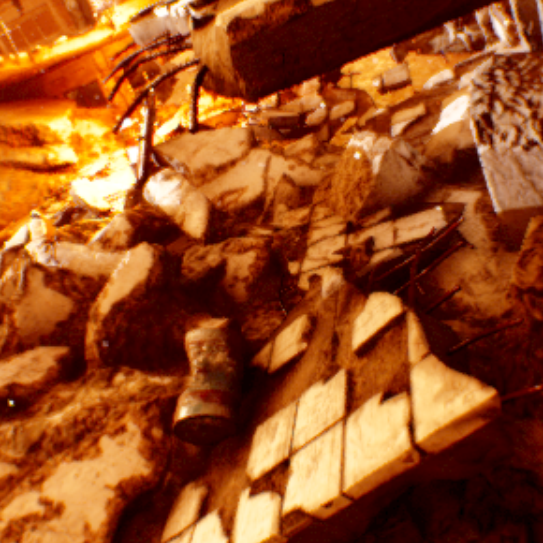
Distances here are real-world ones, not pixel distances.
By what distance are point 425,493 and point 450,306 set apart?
191 cm

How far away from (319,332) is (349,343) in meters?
0.58

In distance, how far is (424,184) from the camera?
6.97 meters

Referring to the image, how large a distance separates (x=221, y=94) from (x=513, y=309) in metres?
2.43

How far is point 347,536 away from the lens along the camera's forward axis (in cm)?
361

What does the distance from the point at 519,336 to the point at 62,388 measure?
180 inches

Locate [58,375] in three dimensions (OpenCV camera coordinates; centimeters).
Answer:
(-227, 110, 657)

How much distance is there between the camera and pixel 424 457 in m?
3.12

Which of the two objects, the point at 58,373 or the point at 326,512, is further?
the point at 58,373

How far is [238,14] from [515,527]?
3.84 m

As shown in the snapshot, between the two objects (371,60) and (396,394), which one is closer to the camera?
(396,394)

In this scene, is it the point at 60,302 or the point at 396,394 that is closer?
the point at 396,394

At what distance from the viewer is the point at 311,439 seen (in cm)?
399

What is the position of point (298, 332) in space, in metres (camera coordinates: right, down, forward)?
(0.25, 0.52, 5.32)

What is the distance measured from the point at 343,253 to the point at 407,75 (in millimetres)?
6219

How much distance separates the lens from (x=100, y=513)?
16.6ft

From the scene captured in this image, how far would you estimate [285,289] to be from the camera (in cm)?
688

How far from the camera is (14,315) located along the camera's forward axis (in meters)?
7.00

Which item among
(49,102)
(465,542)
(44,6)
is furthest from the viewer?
(44,6)

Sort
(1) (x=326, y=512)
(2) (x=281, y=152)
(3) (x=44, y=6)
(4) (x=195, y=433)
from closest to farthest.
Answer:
(1) (x=326, y=512) < (4) (x=195, y=433) < (2) (x=281, y=152) < (3) (x=44, y=6)

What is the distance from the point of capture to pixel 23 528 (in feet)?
16.3

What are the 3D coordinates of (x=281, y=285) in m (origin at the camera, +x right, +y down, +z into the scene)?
(0.13, 0.15, 6.95)

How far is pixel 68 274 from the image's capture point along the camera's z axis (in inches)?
287
